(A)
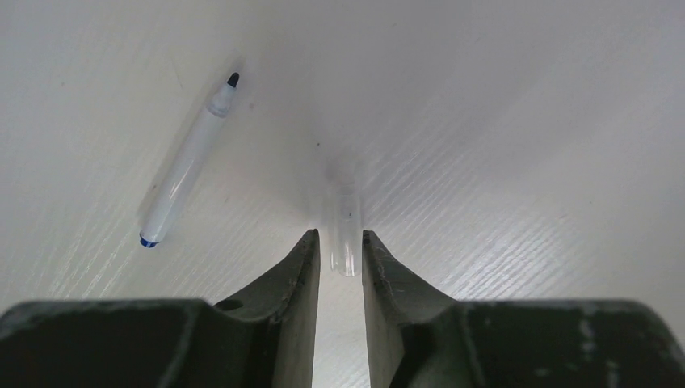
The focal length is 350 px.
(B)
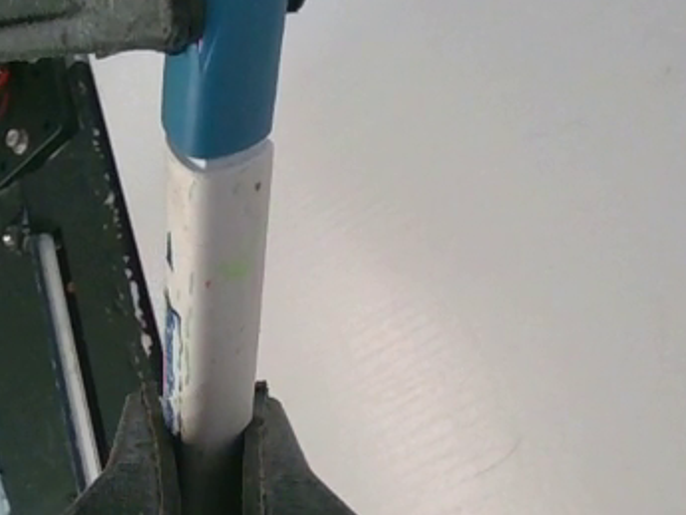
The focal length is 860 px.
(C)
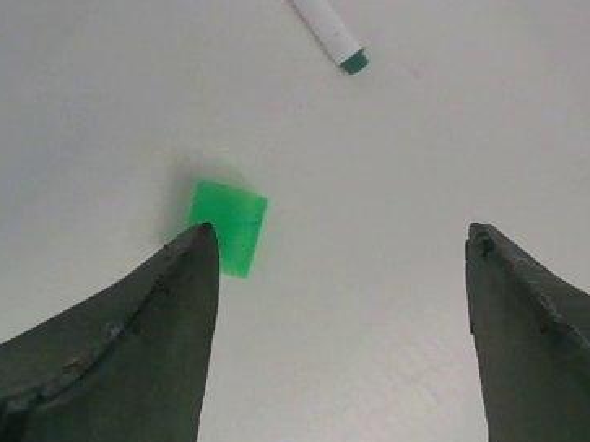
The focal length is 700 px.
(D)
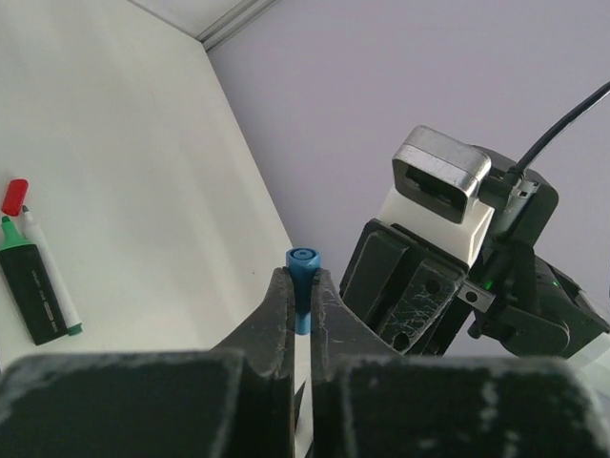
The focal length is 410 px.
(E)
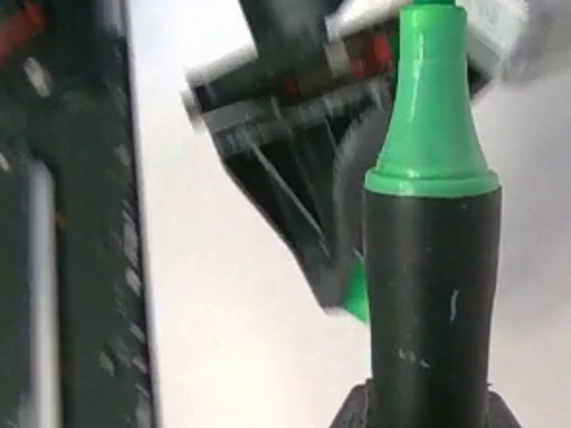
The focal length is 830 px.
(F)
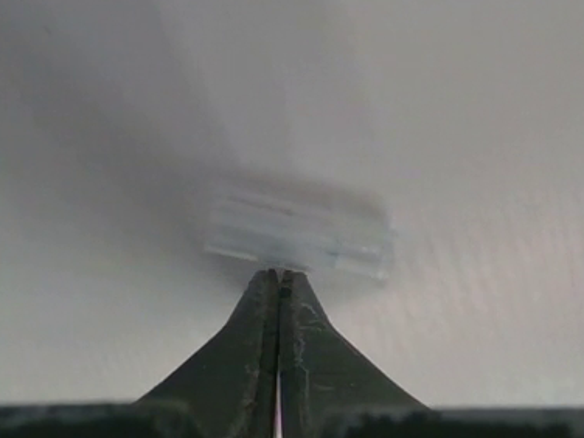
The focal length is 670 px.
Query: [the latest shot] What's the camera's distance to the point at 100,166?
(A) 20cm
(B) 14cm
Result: (B) 14cm
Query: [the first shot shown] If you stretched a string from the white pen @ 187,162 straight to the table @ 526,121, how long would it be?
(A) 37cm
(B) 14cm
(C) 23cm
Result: (B) 14cm
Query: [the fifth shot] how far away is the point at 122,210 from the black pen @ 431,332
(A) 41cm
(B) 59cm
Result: (A) 41cm
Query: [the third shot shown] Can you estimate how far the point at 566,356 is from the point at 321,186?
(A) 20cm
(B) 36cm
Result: (A) 20cm
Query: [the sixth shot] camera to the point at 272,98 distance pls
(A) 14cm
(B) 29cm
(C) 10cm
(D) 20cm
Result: (A) 14cm
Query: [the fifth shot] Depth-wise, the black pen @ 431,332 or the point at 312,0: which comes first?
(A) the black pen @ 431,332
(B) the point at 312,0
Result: (A) the black pen @ 431,332
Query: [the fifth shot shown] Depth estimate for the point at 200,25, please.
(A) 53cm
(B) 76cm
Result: (A) 53cm
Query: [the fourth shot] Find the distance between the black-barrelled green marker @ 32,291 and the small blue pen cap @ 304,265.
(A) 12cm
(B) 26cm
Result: (B) 26cm
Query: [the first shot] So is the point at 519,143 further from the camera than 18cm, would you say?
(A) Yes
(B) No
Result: (B) No
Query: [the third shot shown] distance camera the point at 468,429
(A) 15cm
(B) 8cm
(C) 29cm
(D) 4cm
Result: (C) 29cm
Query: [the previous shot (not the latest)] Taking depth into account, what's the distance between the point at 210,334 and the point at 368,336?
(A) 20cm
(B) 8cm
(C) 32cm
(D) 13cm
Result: (B) 8cm
